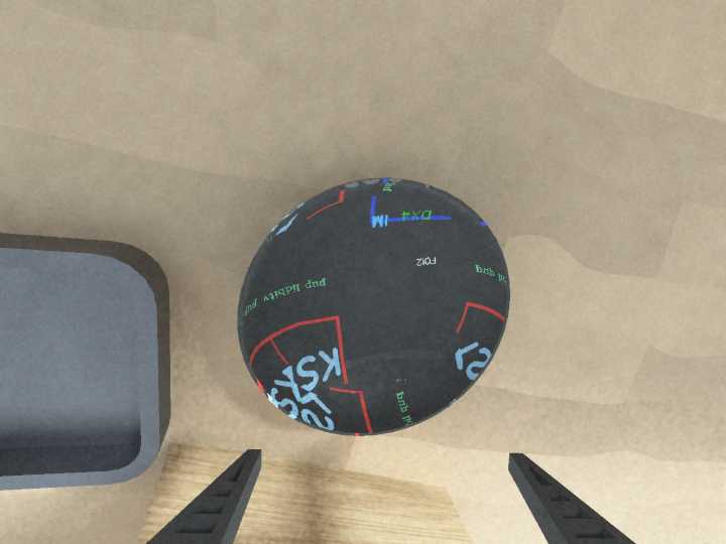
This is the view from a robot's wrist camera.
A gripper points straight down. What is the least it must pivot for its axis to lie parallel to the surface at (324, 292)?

90 deg

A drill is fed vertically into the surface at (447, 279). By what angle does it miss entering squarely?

31 deg

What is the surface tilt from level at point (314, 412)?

80 deg

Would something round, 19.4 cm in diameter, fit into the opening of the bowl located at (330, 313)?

nope

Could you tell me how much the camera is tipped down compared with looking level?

68 deg

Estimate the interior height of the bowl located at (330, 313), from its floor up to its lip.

2.9 cm

